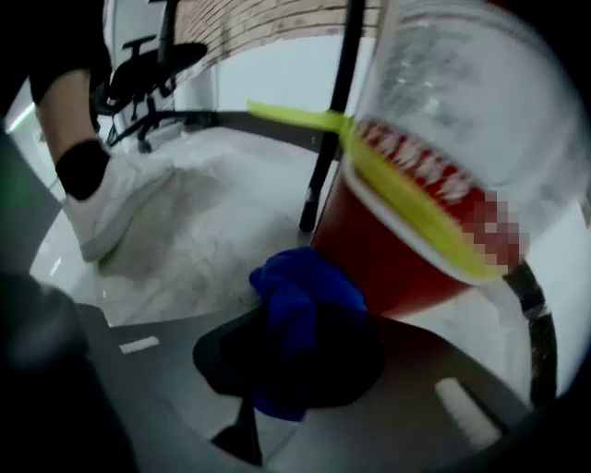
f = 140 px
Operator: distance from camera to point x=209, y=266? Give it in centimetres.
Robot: Point x=209, y=266 sits about 14.8 centimetres away.
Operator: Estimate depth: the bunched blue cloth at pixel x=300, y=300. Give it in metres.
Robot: Estimated at 0.080 metres.
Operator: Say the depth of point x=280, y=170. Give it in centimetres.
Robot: Depth: 31.3 centimetres.
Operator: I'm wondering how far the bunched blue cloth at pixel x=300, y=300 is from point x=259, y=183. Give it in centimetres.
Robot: Around 25.1 centimetres.
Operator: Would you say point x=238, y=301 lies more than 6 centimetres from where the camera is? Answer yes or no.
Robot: yes
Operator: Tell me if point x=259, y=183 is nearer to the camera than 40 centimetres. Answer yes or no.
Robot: yes
